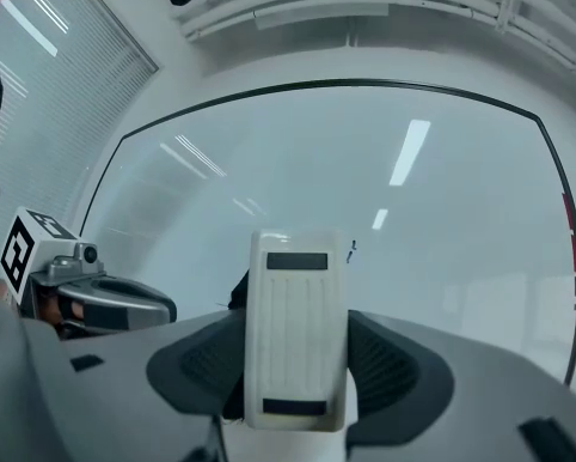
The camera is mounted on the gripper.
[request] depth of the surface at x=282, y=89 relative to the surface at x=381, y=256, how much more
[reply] 4.4 in.
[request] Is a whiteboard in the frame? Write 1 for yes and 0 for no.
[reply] 1
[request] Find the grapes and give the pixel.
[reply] Not found.
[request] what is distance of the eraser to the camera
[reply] 3.2 in.
